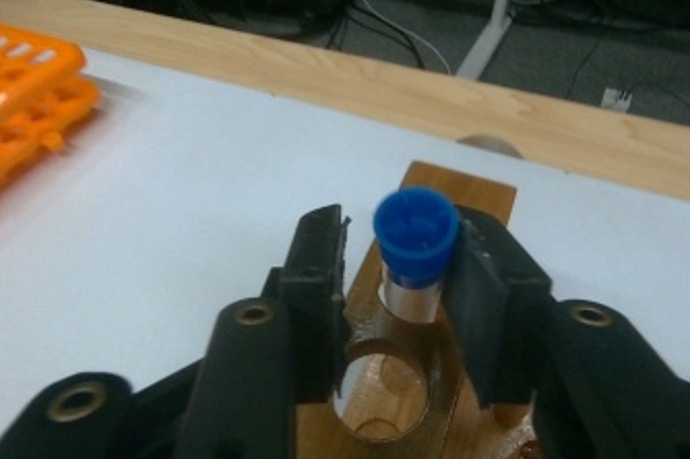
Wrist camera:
What does the blue-capped tube seen at (416, 222) measure across? Use centimeters. Answer: 1.3
how long the blue-capped tube seen at (416, 222) in real life
Use centimeters. Answer: 2.8
I'd like the distance from the camera to the blue-capped tube seen at (416, 222). Use centimeters. Answer: 8.9
What's the camera's distance to the orange rack seen at (3, 94)? Use centimeters. Answer: 25.3
